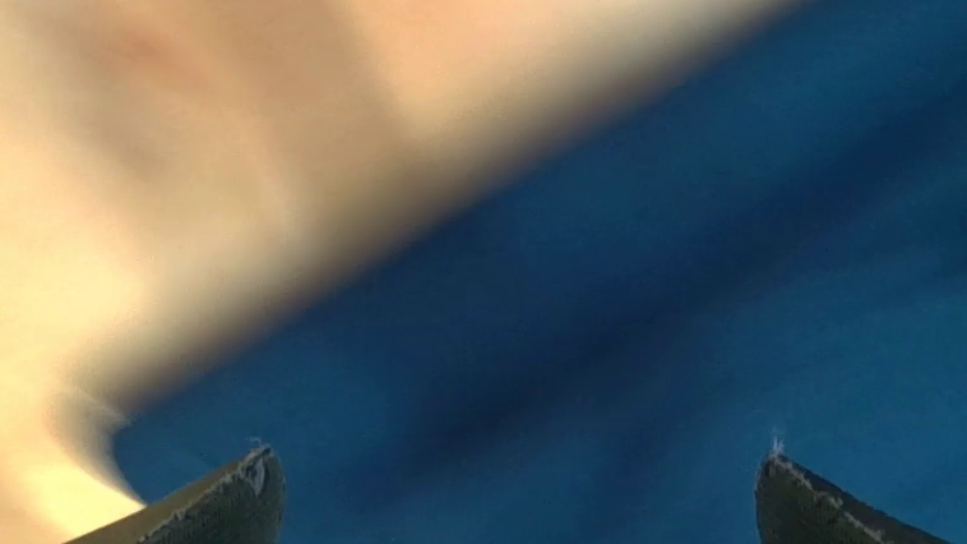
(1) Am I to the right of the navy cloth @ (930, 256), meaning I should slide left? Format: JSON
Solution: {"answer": false}
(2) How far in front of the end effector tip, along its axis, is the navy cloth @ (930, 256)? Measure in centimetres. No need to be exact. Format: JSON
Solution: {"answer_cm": 9}
